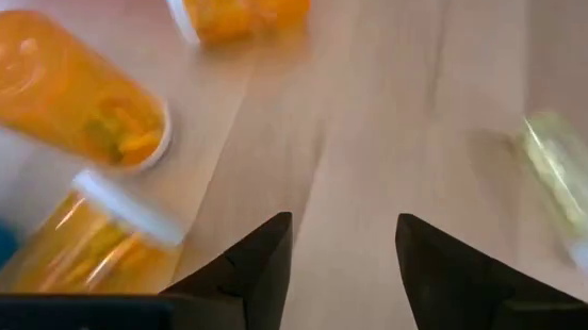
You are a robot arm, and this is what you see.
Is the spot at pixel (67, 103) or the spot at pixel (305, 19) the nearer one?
spot at pixel (67, 103)
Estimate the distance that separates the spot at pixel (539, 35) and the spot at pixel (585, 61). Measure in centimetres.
2.7
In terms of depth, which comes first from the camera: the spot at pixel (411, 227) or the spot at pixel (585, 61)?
spot at pixel (411, 227)
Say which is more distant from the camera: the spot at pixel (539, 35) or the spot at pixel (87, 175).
spot at pixel (539, 35)
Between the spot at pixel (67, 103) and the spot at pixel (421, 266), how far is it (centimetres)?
12.4
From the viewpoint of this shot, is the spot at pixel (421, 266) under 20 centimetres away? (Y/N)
Y
